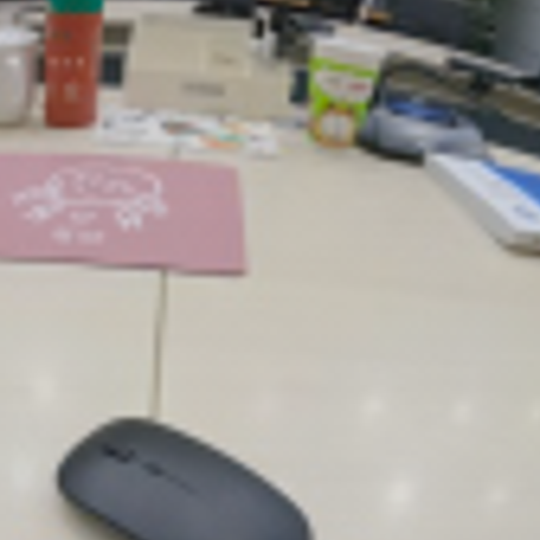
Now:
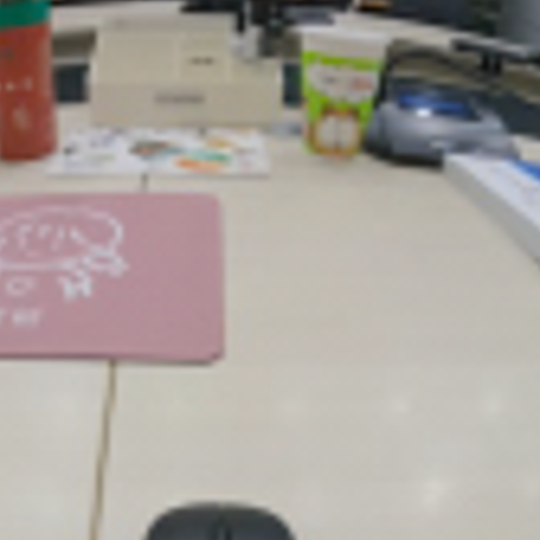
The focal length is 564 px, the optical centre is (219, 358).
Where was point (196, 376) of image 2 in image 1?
[229, 286]
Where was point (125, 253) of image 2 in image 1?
[165, 201]
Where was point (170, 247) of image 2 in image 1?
[201, 200]
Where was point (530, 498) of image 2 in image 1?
[476, 385]
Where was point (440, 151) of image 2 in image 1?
[422, 149]
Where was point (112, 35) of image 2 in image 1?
[147, 28]
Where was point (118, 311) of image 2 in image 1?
[165, 239]
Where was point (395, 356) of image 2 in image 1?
[376, 287]
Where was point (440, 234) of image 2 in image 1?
[416, 212]
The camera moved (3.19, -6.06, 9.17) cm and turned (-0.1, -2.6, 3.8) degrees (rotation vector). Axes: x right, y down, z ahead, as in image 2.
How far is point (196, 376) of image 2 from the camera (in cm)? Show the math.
In image 1: (229, 286)
Lens distortion: small
Without the rotation = (229, 286) rotated by (0.1, 2.6, -3.8) degrees = (250, 284)
Shift in y = 284 − 376 = -92 px
Pixels from centre = 284 − 358 = -74 px
Depth = (focal length × move down − pixels from centre × move ahead) / shift = (564 × (-6.06) − (-74) × 9.17) / (-92) = (-3417.84 − (-678.58)) / (-92) = -2739.26 / (-92) = 29.8 cm
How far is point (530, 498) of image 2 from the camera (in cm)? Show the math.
In image 1: (476, 385)
Lens distortion: too large to triangulate
Depth ≈ 23.1 cm
